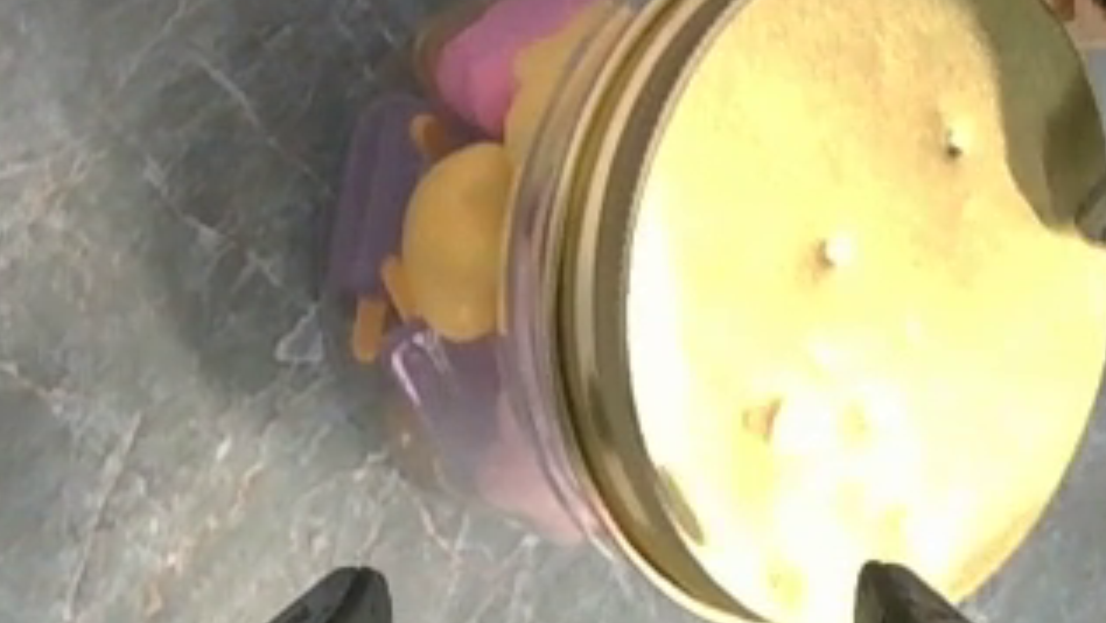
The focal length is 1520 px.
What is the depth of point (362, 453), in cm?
21.3
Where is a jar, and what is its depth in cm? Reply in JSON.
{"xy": [554, 250], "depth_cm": 16.0}
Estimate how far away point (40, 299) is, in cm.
18.1
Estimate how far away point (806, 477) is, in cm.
17.1
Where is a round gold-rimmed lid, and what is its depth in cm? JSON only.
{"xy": [834, 302], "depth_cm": 17.1}
